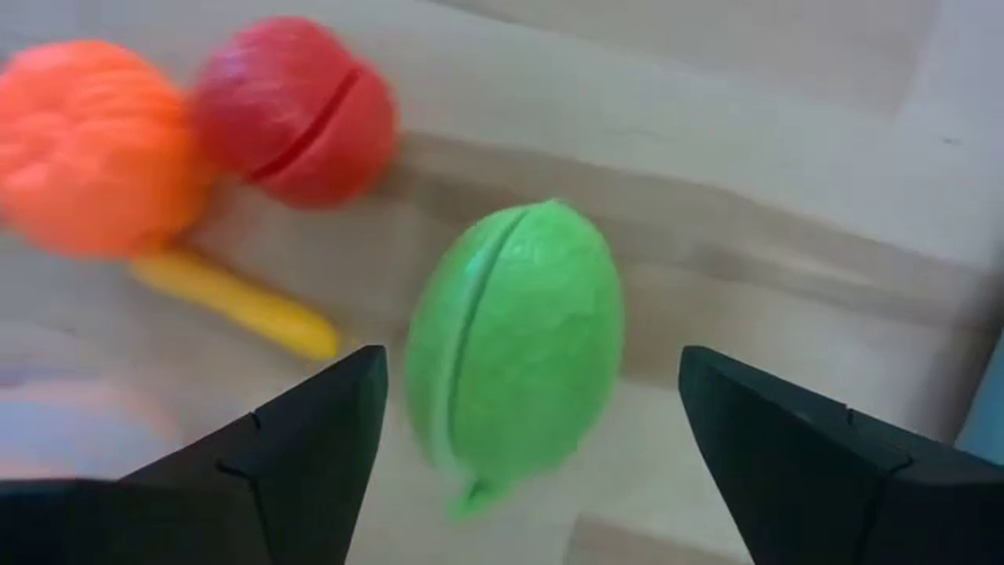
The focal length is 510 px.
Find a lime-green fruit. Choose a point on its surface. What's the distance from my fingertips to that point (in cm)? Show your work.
Where the fingertips would meet: pixel (551, 368), depth ≈ 10.9 cm
Lime-green fruit: pixel (515, 353), depth ≈ 10.7 cm
Forward = object depth - fingertip depth = 10.7 - 10.9 = -0.2 cm
Right of the fingertips ≈ -0.8 cm
Down from the fingertips ≈ -0.3 cm
Straight-line distance = √(forward² + right² + down²) = √((-0.2)² + (-0.8)² + (-0.3)²) = 0.9 cm
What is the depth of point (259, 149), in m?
0.11
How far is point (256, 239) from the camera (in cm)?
15.1
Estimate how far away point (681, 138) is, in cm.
14.1
